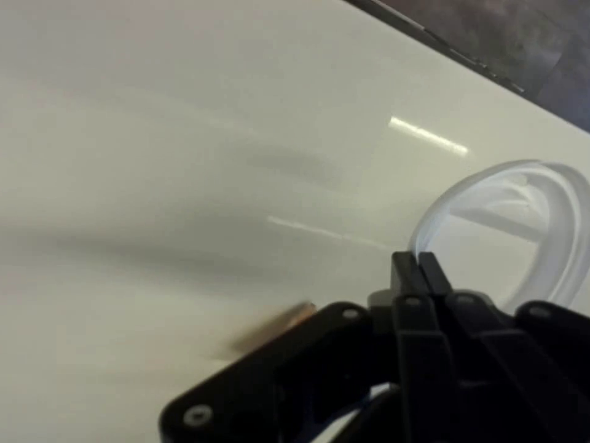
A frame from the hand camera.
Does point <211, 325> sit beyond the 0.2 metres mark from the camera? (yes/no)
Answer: yes
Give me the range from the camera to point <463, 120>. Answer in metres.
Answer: 0.26 metres
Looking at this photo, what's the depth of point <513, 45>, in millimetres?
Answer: 1109 millimetres
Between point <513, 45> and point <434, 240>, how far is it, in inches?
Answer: 41 inches
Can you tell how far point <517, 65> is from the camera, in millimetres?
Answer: 1139 millimetres
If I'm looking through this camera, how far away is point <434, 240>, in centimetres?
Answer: 30 centimetres
